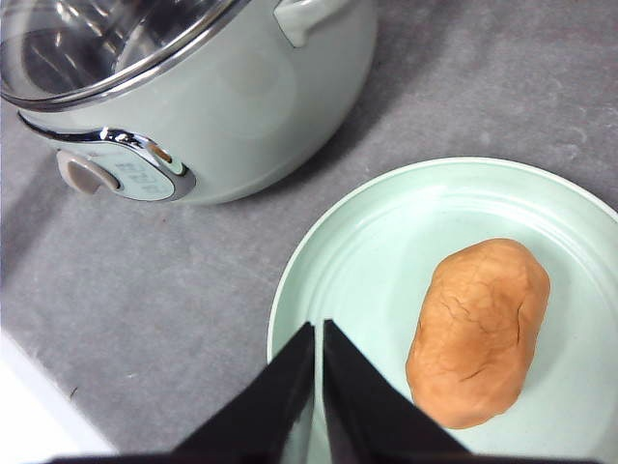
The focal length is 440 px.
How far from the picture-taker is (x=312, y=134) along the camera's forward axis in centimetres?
27.8

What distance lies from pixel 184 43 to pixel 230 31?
2.2 cm

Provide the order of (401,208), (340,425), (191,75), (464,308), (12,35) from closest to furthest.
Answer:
1. (340,425)
2. (464,308)
3. (191,75)
4. (401,208)
5. (12,35)

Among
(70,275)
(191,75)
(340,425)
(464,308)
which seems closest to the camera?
(340,425)

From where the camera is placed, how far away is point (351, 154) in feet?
1.02

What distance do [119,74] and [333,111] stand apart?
12.5 cm

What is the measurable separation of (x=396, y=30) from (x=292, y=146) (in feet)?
0.47

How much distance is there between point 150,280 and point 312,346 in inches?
10.22

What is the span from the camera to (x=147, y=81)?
209mm

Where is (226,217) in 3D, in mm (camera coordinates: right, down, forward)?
(-69, -10, 331)

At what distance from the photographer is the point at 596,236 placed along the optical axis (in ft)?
0.73

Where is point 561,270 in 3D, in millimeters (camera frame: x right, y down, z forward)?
(128, 21, 231)

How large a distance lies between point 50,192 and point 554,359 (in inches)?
17.11

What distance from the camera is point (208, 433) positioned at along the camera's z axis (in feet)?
0.24

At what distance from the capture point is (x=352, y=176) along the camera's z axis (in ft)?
1.00

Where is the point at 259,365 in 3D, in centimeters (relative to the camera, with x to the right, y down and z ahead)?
(-3.7, 8.6, 27.8)

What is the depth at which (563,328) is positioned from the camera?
0.22 m

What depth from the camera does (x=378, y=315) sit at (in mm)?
258

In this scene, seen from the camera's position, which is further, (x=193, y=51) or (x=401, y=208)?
(x=401, y=208)

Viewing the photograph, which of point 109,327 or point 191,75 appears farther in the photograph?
point 109,327

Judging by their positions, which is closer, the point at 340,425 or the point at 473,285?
the point at 340,425

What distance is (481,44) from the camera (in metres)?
0.31

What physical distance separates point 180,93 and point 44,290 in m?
0.25
